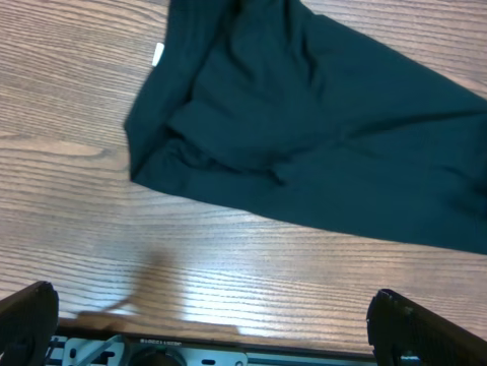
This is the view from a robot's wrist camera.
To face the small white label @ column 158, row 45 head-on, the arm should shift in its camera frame up.
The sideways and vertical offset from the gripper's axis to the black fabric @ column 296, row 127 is 9 cm right and 4 cm down.
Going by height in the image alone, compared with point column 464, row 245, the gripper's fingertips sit lower.
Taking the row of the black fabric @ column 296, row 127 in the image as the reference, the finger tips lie below it.
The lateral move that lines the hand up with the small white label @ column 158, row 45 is 6 cm left.
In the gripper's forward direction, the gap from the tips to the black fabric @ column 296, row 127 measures 30 cm.
